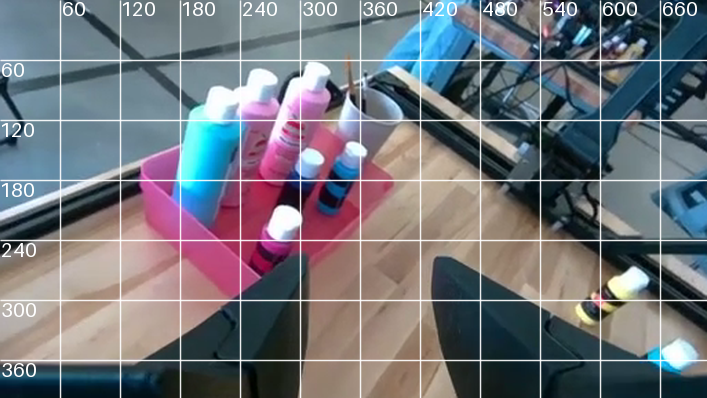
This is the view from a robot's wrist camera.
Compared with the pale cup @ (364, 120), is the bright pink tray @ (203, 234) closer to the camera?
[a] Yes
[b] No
a
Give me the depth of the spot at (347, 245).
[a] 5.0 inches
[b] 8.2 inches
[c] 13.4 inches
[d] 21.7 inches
d
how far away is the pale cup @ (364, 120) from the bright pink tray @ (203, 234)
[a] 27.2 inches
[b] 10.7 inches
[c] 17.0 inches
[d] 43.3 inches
b
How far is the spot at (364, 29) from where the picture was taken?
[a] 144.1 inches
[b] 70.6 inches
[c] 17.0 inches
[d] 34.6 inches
a
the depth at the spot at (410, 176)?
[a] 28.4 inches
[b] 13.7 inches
a
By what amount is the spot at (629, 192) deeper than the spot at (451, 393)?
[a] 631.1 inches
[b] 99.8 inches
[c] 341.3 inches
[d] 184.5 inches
b
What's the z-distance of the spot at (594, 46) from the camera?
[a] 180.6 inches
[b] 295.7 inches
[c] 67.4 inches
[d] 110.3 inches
c
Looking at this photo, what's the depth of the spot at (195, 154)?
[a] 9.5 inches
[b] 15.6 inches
b
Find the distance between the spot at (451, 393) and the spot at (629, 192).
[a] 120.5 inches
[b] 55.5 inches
a
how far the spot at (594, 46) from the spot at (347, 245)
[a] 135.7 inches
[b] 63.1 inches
b
